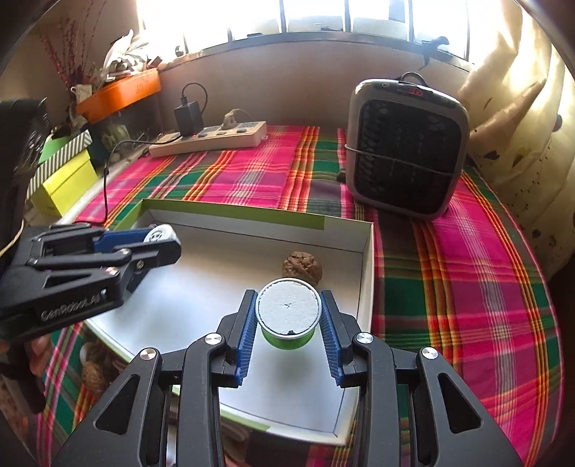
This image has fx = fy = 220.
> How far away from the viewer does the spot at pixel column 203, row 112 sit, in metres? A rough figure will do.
Approximately 0.49 metres.
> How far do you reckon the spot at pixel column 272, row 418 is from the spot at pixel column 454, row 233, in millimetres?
240 millimetres or so.
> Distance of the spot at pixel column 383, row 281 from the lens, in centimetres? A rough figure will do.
Depth: 16 centimetres.
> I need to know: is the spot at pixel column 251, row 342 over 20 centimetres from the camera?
no
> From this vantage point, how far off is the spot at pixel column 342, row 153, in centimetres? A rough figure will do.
That's 32 centimetres.
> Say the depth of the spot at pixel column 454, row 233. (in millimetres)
The camera is 190 millimetres from the spot at pixel column 454, row 233.
